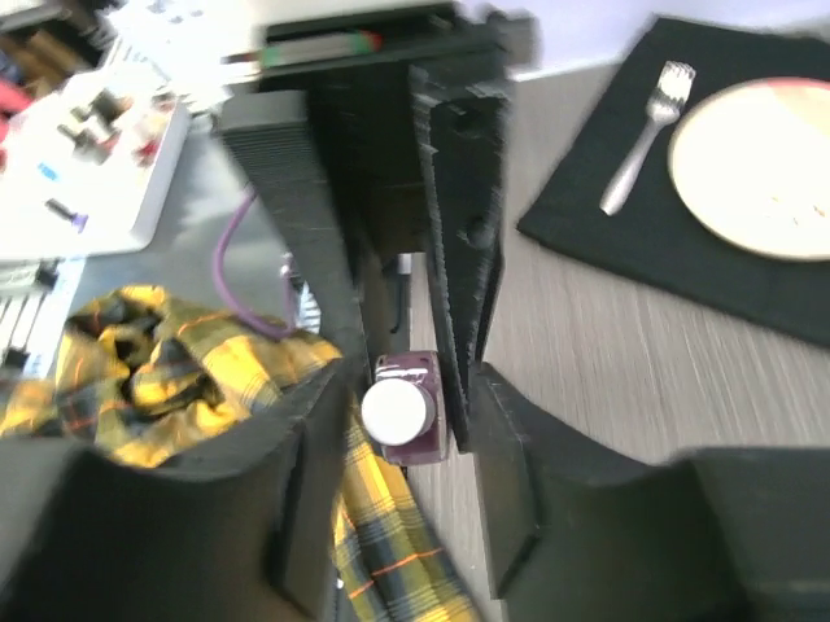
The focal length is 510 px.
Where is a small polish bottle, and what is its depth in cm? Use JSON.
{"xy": [402, 407], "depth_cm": 12.0}
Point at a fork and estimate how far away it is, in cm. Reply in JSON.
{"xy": [669, 96], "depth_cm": 55.8}
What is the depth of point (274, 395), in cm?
42.2
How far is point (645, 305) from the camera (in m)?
0.475
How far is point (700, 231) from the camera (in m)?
0.484
